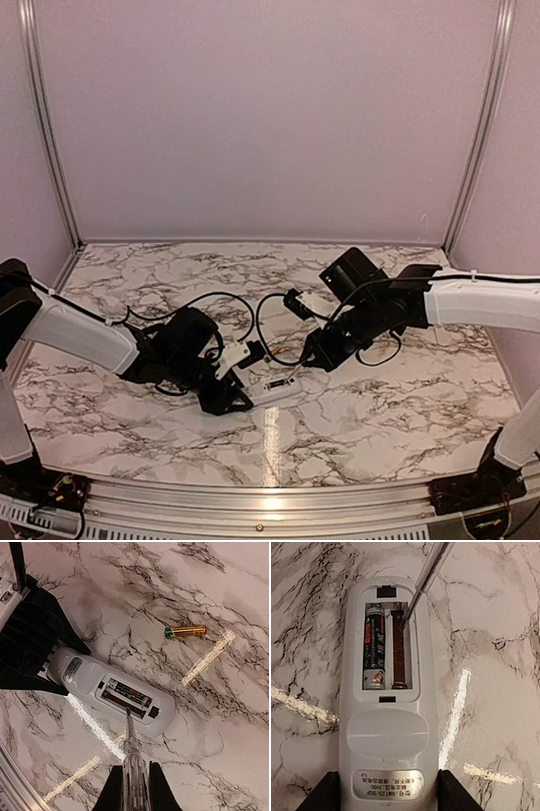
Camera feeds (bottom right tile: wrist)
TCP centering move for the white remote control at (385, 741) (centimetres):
0.1 left / 2.6 up
